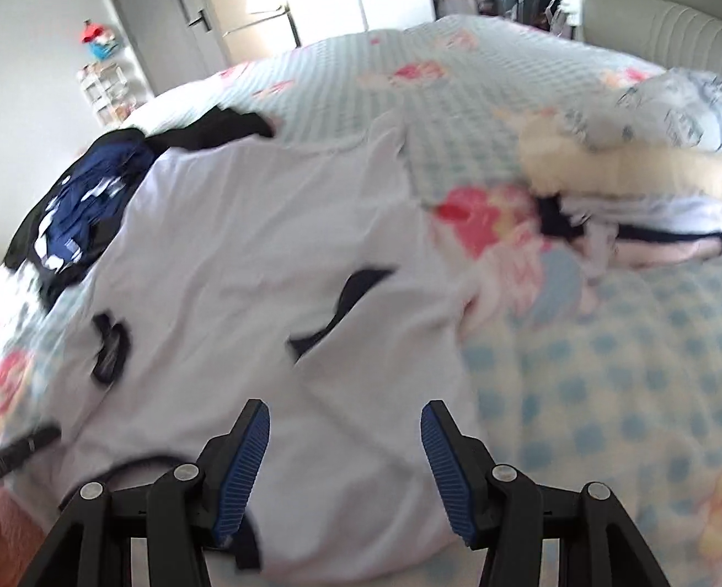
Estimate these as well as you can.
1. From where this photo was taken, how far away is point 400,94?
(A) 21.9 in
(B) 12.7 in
A
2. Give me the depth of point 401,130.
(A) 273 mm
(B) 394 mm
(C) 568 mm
B
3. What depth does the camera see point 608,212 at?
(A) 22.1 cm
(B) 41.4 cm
A
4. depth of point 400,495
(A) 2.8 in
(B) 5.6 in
B
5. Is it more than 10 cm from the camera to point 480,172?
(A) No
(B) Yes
B
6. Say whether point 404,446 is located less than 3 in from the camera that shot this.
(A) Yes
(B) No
B
